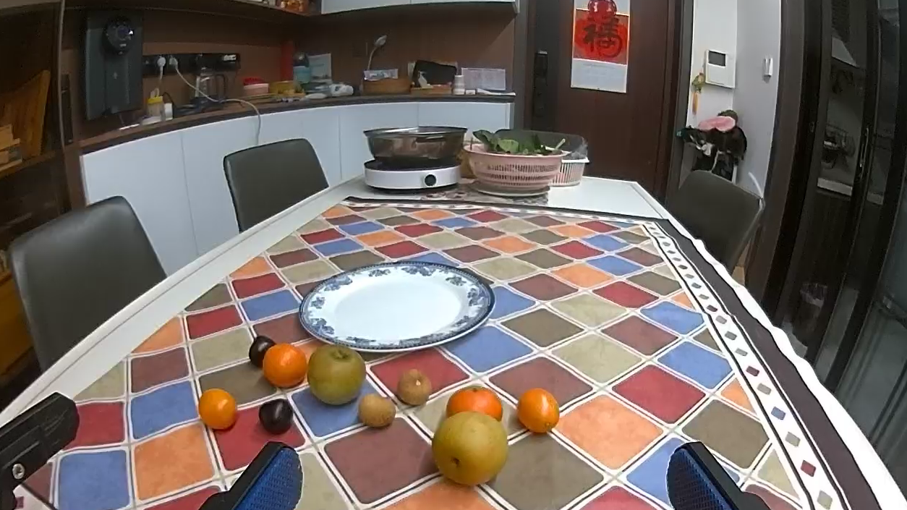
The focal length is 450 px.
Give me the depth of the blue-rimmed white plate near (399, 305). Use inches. 20 inches
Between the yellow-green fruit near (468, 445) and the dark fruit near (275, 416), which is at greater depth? The dark fruit
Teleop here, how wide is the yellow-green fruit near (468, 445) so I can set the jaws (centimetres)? 5 centimetres
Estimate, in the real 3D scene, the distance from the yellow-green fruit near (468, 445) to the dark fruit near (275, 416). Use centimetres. 15 centimetres
